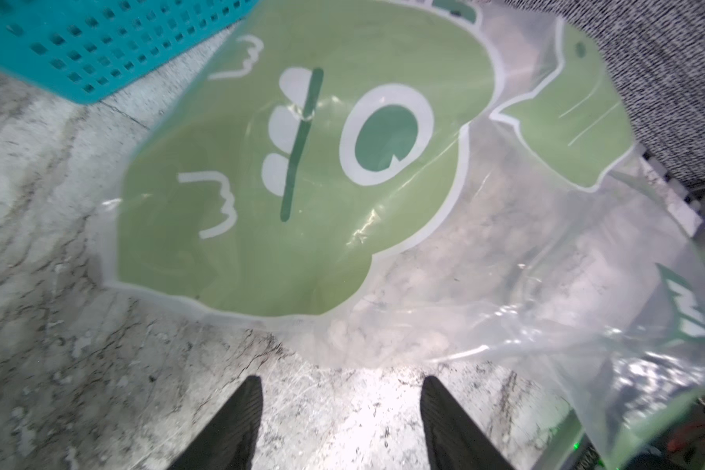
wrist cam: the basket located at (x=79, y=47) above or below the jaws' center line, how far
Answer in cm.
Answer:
11.3 centimeters up
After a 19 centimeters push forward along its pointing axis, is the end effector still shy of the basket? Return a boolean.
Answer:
false
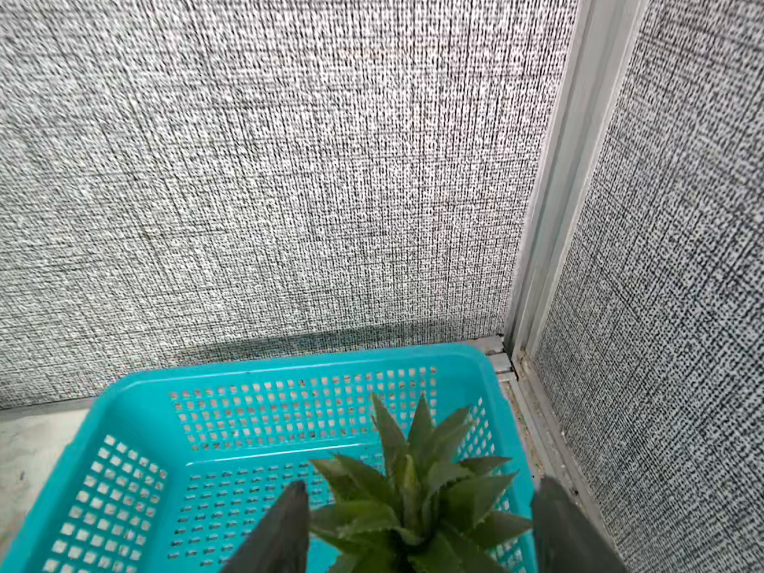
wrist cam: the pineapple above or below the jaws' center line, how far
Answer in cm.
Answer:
6.8 centimeters down
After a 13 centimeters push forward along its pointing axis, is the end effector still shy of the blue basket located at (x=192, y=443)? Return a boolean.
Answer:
true
